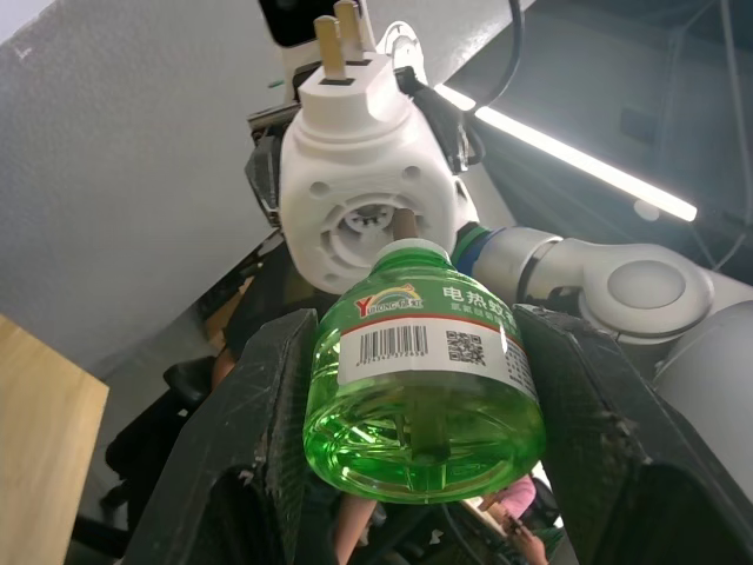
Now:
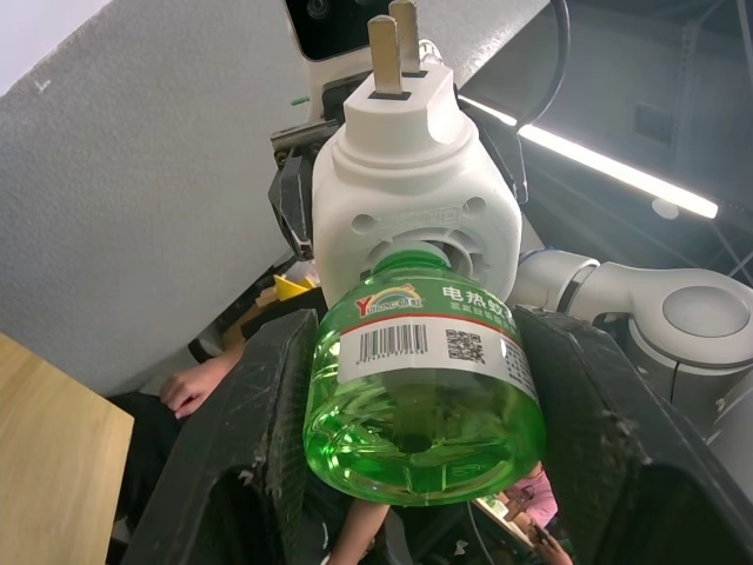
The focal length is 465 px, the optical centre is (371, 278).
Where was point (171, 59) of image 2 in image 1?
[156, 34]
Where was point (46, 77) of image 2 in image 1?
[27, 44]
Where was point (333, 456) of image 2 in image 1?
on the gripper
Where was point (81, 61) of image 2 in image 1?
[64, 30]
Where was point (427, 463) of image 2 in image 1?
on the gripper
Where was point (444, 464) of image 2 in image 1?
on the gripper
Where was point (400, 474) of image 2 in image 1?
moved
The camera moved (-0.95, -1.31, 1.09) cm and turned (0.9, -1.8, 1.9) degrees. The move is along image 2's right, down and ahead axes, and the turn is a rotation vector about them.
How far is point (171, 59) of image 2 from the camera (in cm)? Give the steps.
In image 1: (156, 34)
Lens distortion: small
Without the rotation = (156, 34) rotated by (-0.9, 1.8, -1.9) degrees = (167, 53)
Parallax in y = 53 - 59 = -6 px, too small to triangulate
Depth by eye ≈ 55.8 cm
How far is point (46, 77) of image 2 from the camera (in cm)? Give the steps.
In image 1: (27, 44)
Lens distortion: small
Without the rotation = (27, 44) rotated by (-0.9, 1.8, -1.9) degrees = (44, 69)
Parallax in y = 69 - 77 = -8 px, too small to triangulate
Depth by eye ≈ 50.1 cm
